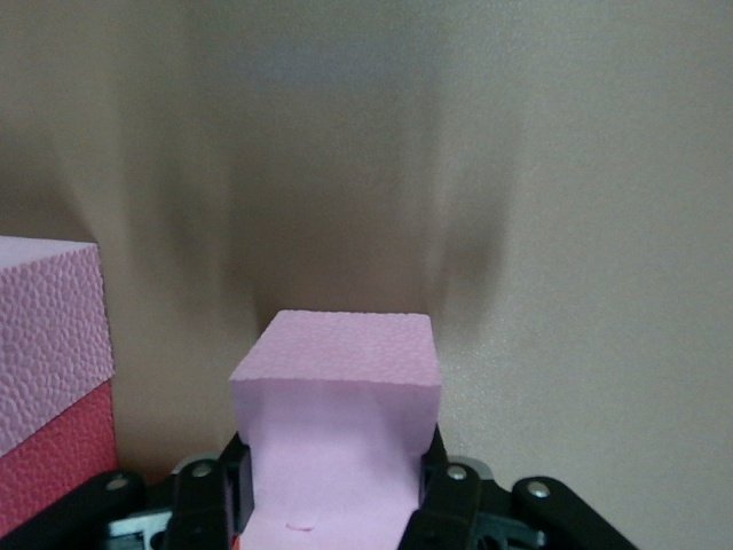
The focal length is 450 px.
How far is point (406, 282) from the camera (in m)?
0.171
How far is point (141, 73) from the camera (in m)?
0.159
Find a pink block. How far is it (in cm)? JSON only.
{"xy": [337, 390], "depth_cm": 11.7}
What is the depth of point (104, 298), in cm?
18.3
